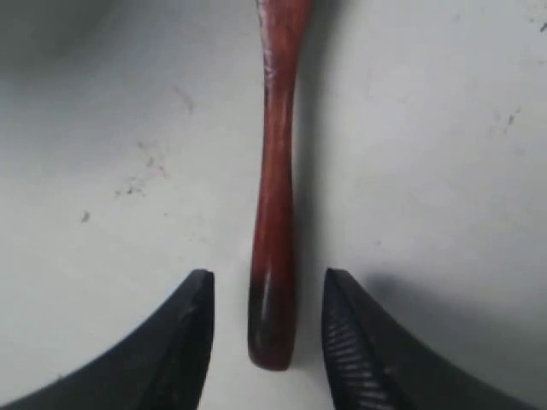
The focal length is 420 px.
further back: point (x=215, y=96) or point (x=77, y=266) - point (x=77, y=266)
line length point (x=334, y=281) to point (x=215, y=96) - 6.3 cm
point (x=270, y=136) to point (x=95, y=41) dist - 5.9 cm
point (x=95, y=41) camera depth - 12.4 cm
real distance point (x=263, y=138) to point (x=277, y=160) - 0.8 cm
point (x=270, y=136) depth (from camera) - 12.0 cm
point (x=277, y=160) range from camera - 12.1 cm
point (x=263, y=138) observed depth - 12.4 cm
